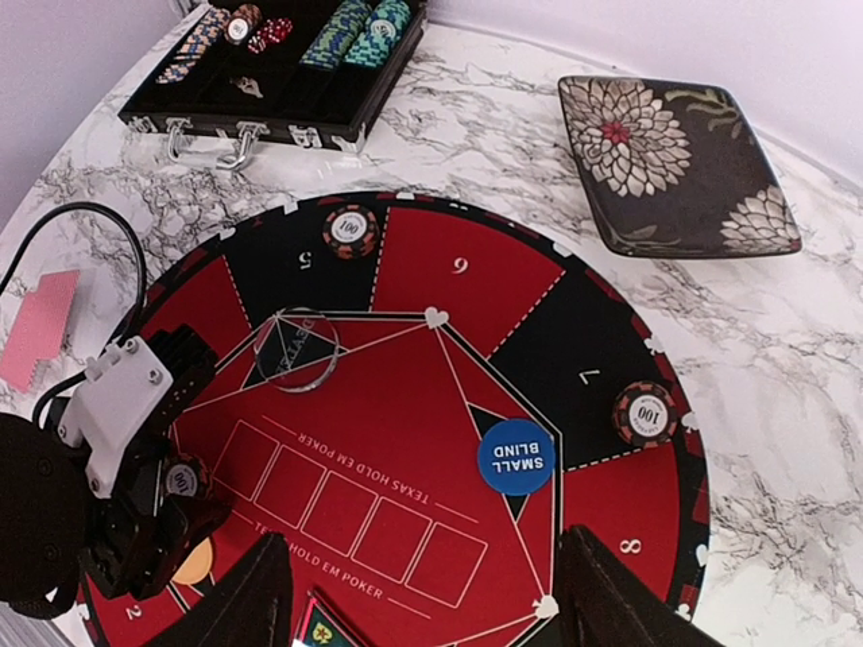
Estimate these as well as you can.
How far away along the pointing direction is the blue disc @ [517, 457] from the gripper fingertips? Spell it out. -> fifteen centimetres
Along the line the hand is pointing, how far ahead of the fingertips does the black hinged case @ [310, 108] lie? Spell it out. -> thirty-six centimetres
How much should the claw move across and up or down to aim at the black hinged case @ [310, 108]? Spell it out. -> left: ten centimetres; up: nine centimetres
Which way, and how far, should the hand shift sideways to be centered on the blue disc @ [517, 457]? Spell it out. -> right: six centimetres
